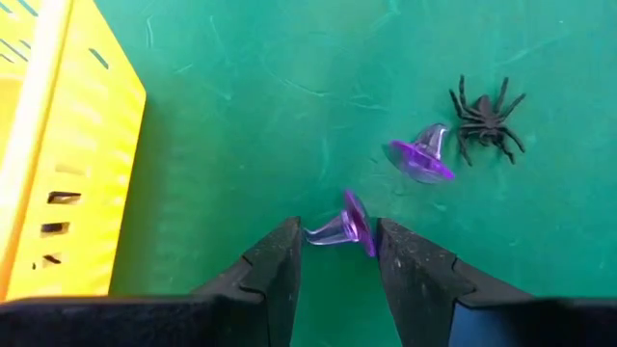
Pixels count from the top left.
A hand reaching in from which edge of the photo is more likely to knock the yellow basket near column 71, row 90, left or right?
left
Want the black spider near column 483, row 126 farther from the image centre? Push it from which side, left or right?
left
